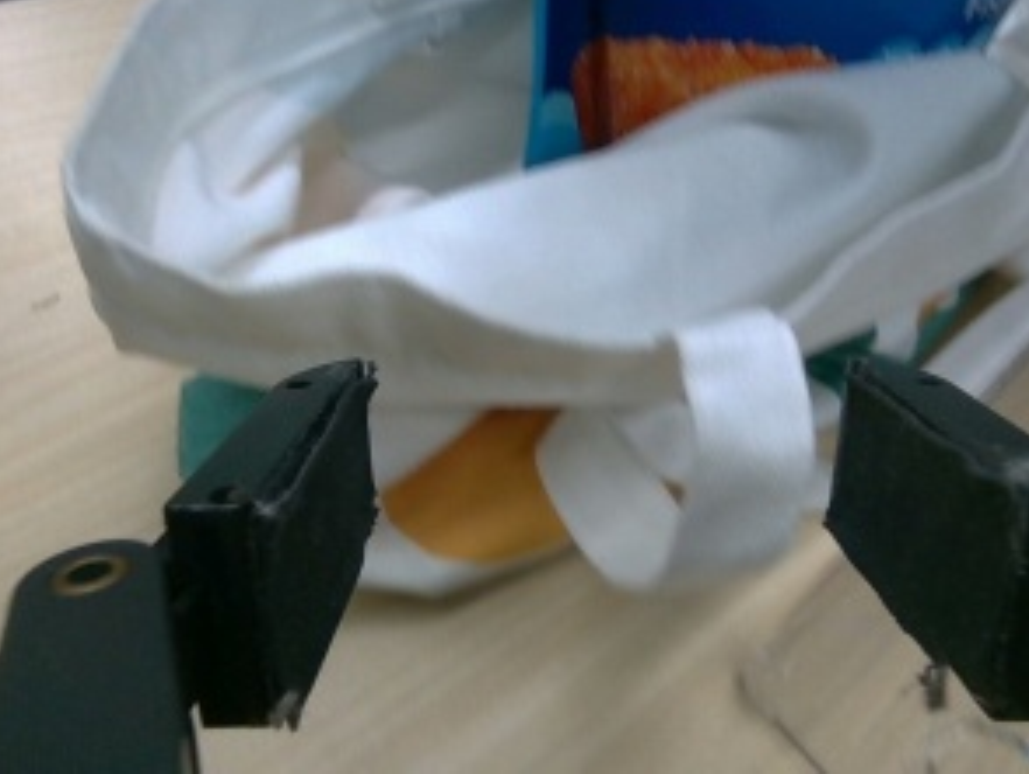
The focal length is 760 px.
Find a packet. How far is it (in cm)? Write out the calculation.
Location: (677, 12)
Edges: (537, 49), (971, 49)
Size in pixels = 971 - 537 = 434 px
Actual size ≈ 10.9 cm
Depth = focal length * actual size / size in pixels = 760 * 10.9 / 434 = 19.1 cm
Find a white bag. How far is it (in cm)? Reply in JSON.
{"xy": [316, 222], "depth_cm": 19.9}
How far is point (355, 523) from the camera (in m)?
0.088
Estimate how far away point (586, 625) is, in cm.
19.3
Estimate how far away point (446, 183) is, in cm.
25.7
